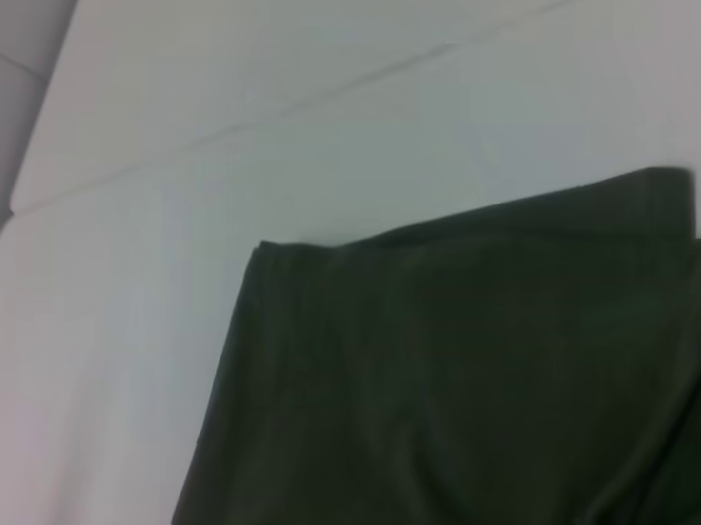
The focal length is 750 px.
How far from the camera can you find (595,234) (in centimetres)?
30.4

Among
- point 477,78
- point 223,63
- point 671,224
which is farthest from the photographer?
point 223,63

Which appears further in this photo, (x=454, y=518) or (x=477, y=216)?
(x=477, y=216)

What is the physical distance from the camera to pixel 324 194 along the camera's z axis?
1.477 feet

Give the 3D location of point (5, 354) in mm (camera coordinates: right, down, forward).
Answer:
(-315, 84, 697)

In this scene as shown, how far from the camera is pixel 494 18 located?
40.2 centimetres

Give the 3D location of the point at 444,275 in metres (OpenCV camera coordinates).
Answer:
(0.044, 0.006, 0.353)

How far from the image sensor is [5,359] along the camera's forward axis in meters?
0.692

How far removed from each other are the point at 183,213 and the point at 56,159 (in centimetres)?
30.2

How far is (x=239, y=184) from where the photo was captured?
52.5 cm

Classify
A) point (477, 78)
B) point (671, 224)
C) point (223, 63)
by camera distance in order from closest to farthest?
point (671, 224) < point (477, 78) < point (223, 63)

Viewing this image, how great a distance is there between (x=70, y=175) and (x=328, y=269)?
43.4cm

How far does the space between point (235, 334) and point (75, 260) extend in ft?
0.930

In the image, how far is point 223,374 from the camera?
43.7cm

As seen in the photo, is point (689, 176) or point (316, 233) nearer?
point (689, 176)

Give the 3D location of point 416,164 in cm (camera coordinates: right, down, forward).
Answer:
(3.5, -5.2, 40.2)

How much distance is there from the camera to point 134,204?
0.631 m

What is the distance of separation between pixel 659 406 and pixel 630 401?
10mm

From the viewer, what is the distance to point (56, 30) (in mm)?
934

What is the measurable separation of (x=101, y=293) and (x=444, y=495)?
39.3cm

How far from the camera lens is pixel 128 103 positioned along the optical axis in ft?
2.360

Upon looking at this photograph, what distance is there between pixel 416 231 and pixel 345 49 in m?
0.170

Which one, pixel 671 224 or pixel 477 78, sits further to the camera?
pixel 477 78
